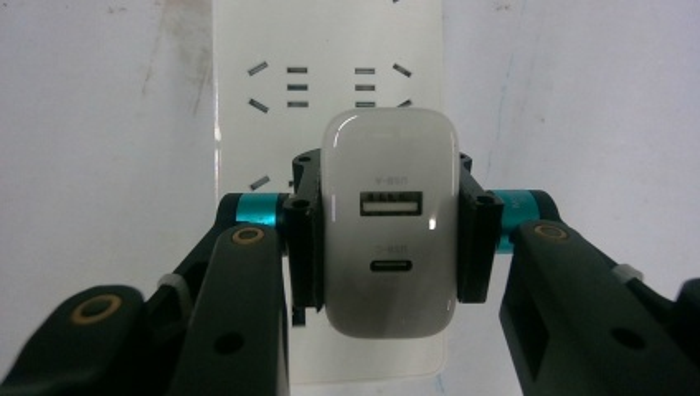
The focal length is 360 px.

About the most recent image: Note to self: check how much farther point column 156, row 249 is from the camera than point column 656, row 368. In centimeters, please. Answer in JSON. {"result_cm": 11.2}
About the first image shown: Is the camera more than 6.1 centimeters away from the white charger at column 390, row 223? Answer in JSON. {"result": true}
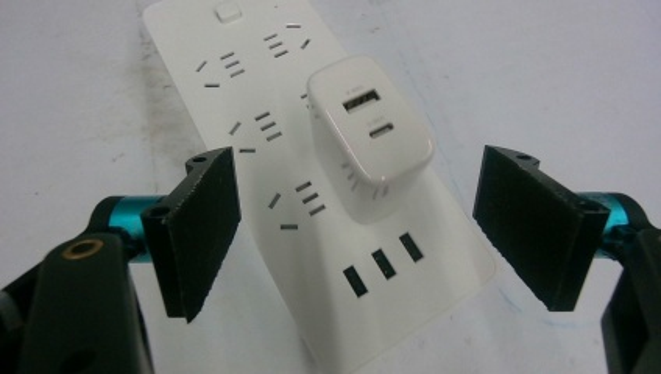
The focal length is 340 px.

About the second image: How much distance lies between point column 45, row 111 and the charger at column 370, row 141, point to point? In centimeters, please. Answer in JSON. {"result_cm": 20.4}
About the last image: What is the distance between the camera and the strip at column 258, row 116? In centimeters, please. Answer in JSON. {"result_cm": 16.5}
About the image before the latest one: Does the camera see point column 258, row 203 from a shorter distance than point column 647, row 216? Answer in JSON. {"result": true}
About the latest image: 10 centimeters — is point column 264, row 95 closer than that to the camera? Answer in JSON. {"result": false}
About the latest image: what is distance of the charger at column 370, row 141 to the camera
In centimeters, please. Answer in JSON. {"result_cm": 10.7}
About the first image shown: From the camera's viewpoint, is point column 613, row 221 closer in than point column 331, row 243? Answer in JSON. {"result": false}
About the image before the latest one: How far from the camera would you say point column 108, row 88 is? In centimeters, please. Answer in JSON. {"result_cm": 15.4}
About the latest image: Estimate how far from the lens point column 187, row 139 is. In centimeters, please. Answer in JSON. {"result_cm": 19.3}
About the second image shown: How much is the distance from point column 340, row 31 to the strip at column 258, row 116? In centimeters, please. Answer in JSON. {"result_cm": 9.7}
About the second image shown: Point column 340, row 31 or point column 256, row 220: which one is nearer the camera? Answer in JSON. {"result": "point column 256, row 220"}
